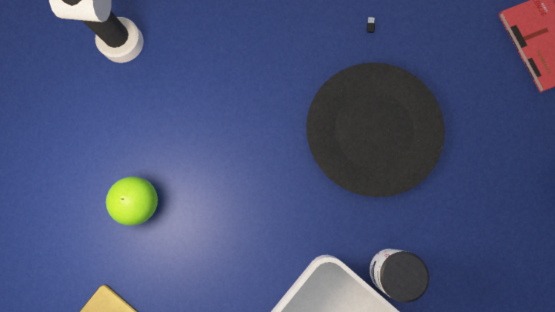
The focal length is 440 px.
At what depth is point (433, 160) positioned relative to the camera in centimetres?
77.6

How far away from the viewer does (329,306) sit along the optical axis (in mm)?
756

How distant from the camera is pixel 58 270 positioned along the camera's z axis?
796 millimetres

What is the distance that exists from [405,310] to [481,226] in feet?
0.65

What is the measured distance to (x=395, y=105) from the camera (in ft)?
2.65

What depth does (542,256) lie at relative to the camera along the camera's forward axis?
2.469 feet

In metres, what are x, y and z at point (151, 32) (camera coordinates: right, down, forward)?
(-0.245, -0.240, 0.863)

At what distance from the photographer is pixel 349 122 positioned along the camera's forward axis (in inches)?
31.77

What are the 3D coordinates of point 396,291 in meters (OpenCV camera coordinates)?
(0.175, 0.200, 0.652)

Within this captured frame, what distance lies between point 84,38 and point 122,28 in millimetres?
119

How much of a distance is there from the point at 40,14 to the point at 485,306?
38.87 inches

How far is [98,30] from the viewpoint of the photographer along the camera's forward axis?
29.67 inches

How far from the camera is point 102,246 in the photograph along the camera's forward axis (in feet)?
2.62

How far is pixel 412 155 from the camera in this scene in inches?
30.98

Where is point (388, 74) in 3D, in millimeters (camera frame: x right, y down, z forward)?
(206, -152, 809)

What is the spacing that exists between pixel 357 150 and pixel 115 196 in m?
0.42
